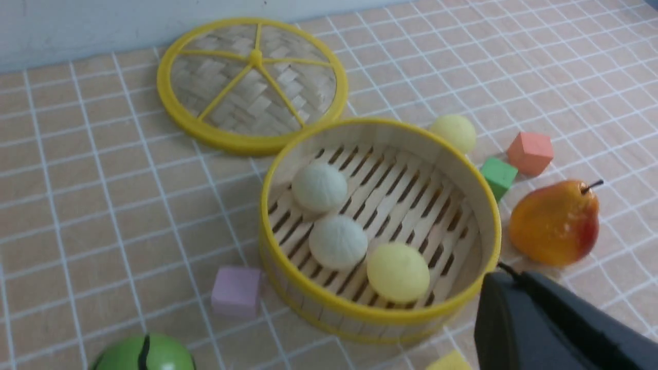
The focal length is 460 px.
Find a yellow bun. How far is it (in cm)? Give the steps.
Location: (396, 269)
Opposite edges: (367, 273), (429, 273)
Span in the image = 429 - 367 = 62 px
Real span ≈ 5.2 cm
Depth = focal length × real span / span in the image = 460 × 5.2 / 62 = 38.6 cm
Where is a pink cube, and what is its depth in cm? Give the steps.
Location: (236, 289)
Opposite edges: (233, 315), (239, 266)
Span in the image = √((239 - 233)² + (315 - 266)²) = 49 px
Real span ≈ 4.1 cm
Depth = focal length × real span / span in the image = 460 × 4.1 / 49 = 38.5 cm
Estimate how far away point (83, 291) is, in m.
0.394
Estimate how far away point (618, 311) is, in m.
0.462
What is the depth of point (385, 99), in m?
0.586
